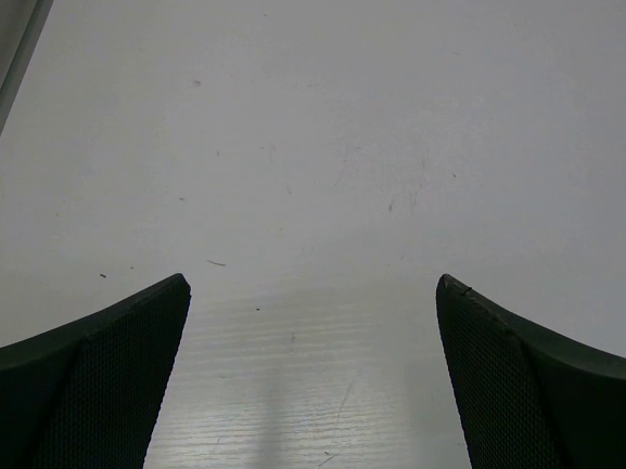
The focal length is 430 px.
* **depth at the spot at (264, 352):** 23.6 centimeters
* **estimated depth of the spot at (514, 142):** 29.5 centimeters
* **the spot at (264, 352) ↔ the spot at (268, 184) distance:** 11.6 centimeters
* **the spot at (90, 301) observed depth:** 26.1 centimeters
* **the spot at (289, 463) vs the spot at (290, 205) closest:** The spot at (289, 463)
* **the spot at (514, 142) ↔ the spot at (90, 301) distance:** 29.9 centimeters
* **the spot at (268, 184) distance from viewpoint:** 29.5 centimeters
